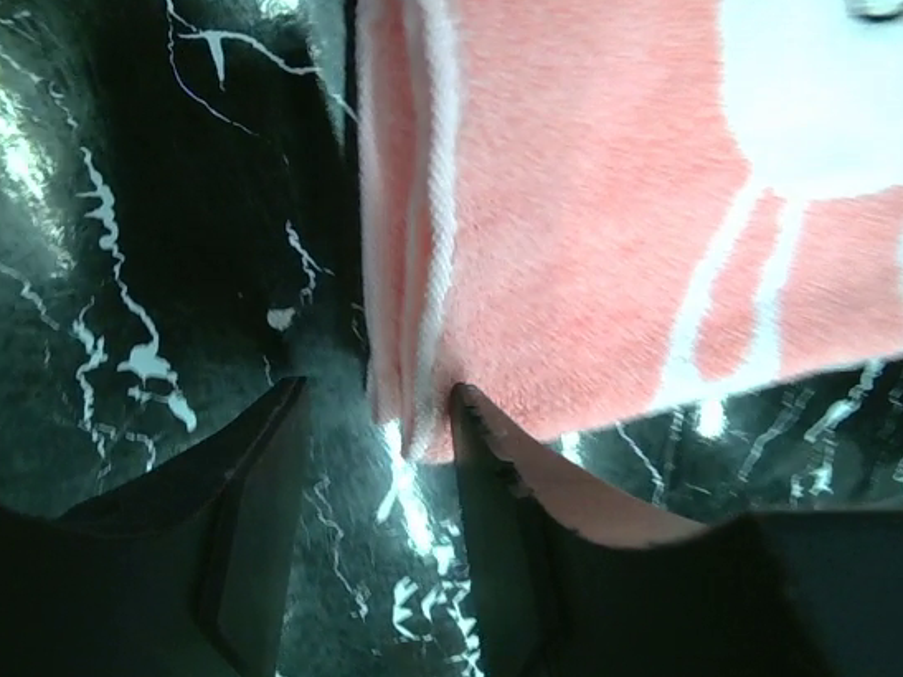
- depth to the salmon-pink towel at pixel x=636, y=126: 0.125 m
